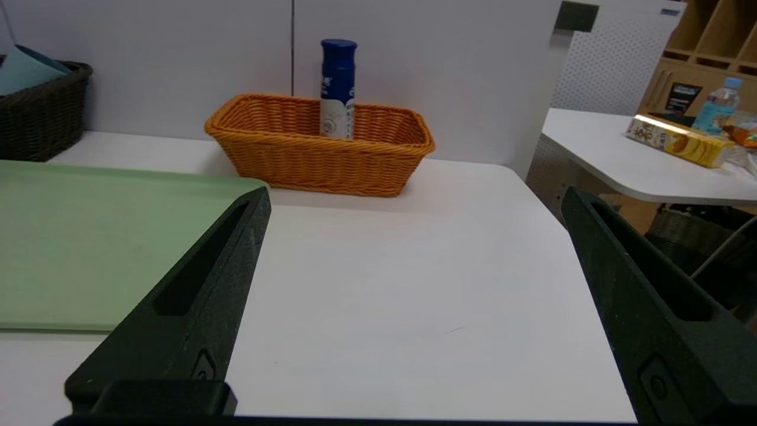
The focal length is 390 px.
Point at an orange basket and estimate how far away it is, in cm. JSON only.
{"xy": [285, 160], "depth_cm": 49.7}
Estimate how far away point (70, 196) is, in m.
0.448
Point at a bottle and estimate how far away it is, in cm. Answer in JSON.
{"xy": [337, 71], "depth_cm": 52.1}
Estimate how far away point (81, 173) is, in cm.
49.5
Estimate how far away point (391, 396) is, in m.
0.276
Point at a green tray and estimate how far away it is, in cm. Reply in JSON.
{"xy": [101, 225], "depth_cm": 40.8}
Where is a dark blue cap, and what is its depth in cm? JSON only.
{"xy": [340, 48], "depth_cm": 50.4}
